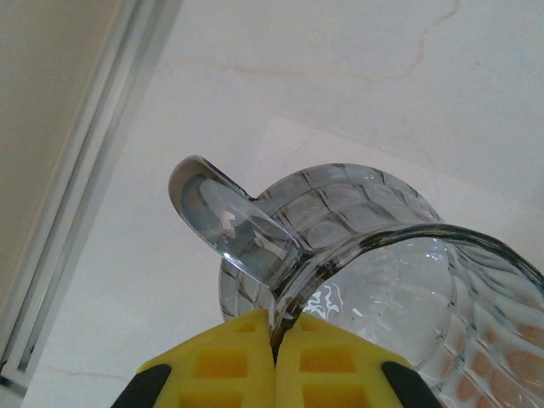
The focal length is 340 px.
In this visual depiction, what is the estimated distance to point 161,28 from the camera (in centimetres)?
26.9

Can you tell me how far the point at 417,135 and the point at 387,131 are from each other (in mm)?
21

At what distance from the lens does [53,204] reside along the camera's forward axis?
0.907ft

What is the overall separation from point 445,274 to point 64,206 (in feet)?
0.92

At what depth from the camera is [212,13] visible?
0.26 meters

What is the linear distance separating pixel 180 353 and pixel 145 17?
28.7 cm

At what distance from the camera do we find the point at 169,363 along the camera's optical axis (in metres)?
0.06

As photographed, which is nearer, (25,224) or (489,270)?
(489,270)

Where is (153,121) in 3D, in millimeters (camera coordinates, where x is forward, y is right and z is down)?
(258, -92, -64)

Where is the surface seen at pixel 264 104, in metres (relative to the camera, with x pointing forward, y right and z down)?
(0.248, -0.006, -0.074)

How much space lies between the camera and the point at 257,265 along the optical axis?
90 mm

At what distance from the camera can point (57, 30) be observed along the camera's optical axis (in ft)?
0.83

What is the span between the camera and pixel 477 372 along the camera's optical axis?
12.2 centimetres

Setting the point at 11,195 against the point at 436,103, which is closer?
the point at 436,103

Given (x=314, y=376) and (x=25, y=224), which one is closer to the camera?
(x=314, y=376)

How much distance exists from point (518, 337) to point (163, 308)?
0.724 ft

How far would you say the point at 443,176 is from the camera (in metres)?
0.23

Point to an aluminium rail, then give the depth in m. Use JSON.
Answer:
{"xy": [68, 212], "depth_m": 0.273}

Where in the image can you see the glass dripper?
(357, 255)
